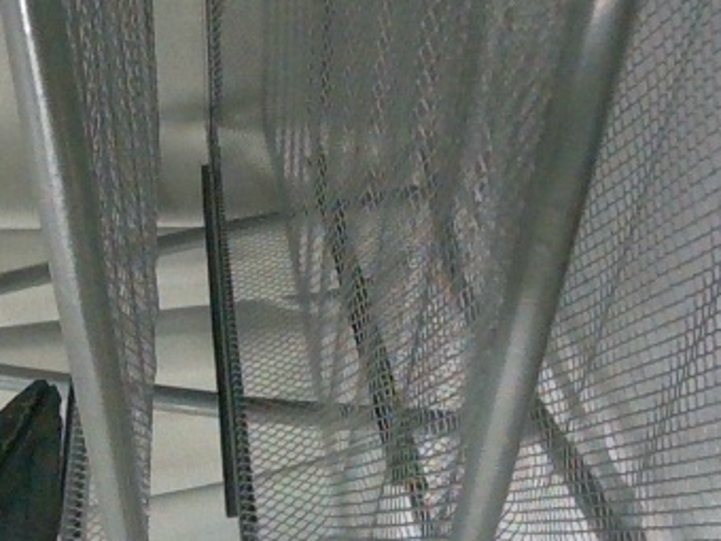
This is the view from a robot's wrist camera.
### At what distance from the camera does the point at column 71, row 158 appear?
3.4 in or so.

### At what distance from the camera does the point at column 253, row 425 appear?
11.7 in or so.

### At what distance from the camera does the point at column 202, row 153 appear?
18.7 in or so.

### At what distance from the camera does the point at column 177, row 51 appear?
17.6 in or so.

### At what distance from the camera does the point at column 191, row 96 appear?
18.3 in or so.

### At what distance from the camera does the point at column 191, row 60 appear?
17.8 in or so.

